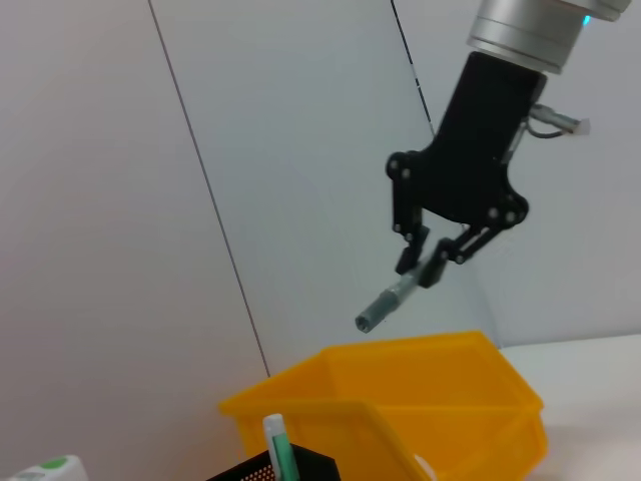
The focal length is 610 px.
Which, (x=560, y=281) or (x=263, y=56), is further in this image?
(x=560, y=281)

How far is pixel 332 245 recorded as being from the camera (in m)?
0.729

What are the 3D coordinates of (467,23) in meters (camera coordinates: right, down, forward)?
(0.207, -0.297, 0.830)

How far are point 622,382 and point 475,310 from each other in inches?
10.84

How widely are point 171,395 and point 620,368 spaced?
18.57 inches

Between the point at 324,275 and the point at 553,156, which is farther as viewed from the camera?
the point at 553,156

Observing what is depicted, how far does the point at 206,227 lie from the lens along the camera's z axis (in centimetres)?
62.3

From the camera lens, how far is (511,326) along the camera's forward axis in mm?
883

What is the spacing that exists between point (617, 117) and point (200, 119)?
487mm

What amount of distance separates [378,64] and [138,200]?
430 millimetres

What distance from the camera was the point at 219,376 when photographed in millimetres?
598

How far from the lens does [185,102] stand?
2.098 feet

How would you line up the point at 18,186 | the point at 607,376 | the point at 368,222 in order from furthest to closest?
the point at 368,222 > the point at 607,376 > the point at 18,186

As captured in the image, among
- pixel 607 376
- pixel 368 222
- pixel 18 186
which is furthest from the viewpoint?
pixel 368 222

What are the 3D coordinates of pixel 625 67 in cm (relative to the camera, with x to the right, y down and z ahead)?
(36.1, -20.3, 71.3)

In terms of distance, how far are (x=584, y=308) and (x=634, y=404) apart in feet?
0.850

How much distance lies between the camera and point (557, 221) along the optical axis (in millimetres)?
806

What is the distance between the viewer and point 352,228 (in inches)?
29.79

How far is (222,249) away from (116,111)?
0.550 feet

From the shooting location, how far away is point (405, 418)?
549mm

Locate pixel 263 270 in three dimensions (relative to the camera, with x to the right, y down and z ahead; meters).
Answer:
(-0.054, 0.029, 0.657)

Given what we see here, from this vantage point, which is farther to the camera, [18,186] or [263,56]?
[263,56]

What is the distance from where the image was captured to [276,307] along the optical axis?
2.163ft
